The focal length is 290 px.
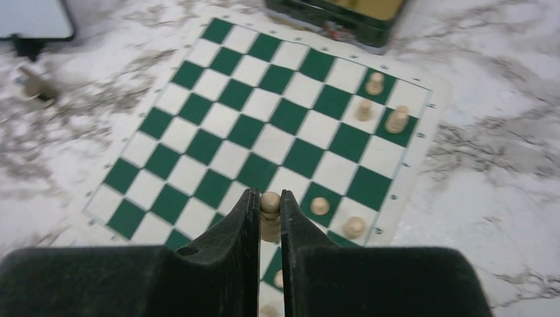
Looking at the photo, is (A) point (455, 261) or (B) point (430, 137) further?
(B) point (430, 137)

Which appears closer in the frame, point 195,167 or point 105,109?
point 195,167

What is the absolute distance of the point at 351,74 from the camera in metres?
0.33

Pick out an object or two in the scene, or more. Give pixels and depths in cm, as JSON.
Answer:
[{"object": "board", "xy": [264, 112], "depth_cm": 33.3}, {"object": "pale pawn", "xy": [269, 205], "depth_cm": 14.4}]

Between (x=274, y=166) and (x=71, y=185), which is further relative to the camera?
(x=71, y=185)

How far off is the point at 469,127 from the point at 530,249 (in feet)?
0.41

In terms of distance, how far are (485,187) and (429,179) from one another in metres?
0.05

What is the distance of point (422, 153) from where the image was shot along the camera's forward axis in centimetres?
29.3

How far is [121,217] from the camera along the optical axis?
319 millimetres

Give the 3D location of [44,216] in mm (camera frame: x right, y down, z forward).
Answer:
(-280, 66, 335)

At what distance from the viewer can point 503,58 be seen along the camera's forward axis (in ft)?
1.03

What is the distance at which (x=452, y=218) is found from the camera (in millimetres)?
271

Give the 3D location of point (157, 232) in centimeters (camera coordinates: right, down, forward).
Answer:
(-13.4, 7.8, 30.8)

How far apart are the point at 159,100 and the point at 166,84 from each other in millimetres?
23

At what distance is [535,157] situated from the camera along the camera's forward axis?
277 mm

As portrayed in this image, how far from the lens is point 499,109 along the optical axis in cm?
29.6

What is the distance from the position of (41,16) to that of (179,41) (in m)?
0.18

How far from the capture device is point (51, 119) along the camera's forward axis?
0.38 meters
